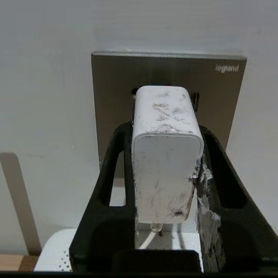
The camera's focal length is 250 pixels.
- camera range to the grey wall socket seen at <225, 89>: 15.6 cm
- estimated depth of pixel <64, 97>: 17.1 cm
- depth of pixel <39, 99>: 17.2 cm
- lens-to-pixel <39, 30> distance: 15.1 cm
